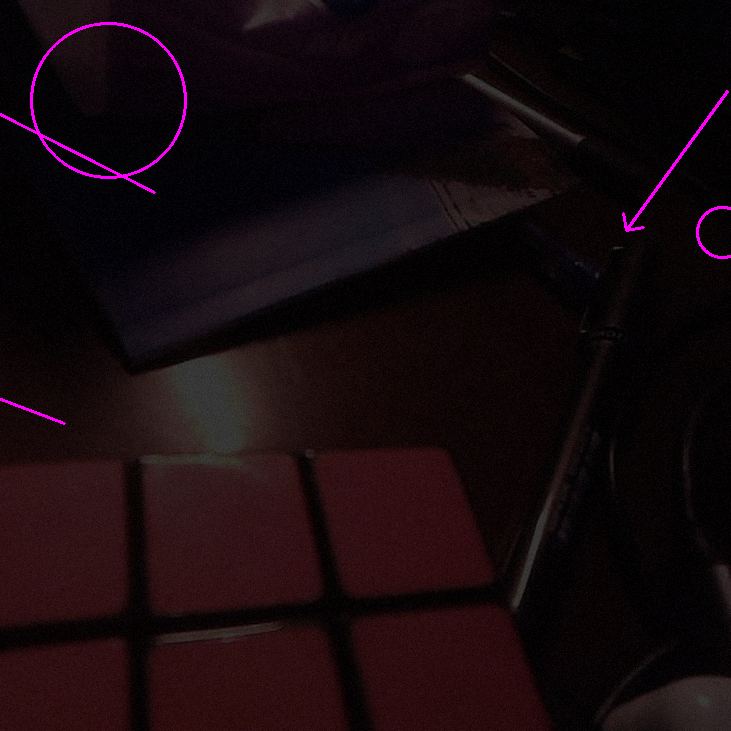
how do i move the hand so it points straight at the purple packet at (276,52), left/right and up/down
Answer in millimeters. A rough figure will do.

Translate 8 mm right and 56 mm up.

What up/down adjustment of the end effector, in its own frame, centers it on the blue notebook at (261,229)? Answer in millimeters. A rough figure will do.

Target offset 15 mm up.

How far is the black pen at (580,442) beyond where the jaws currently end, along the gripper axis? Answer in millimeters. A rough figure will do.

Around 68 mm to go.

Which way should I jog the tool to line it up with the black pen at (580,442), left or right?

Right.

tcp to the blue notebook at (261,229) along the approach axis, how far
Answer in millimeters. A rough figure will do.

That'd be 116 mm.

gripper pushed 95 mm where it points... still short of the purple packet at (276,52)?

Yes

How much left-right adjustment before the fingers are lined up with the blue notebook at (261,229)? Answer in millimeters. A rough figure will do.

Approximately 4 mm right.

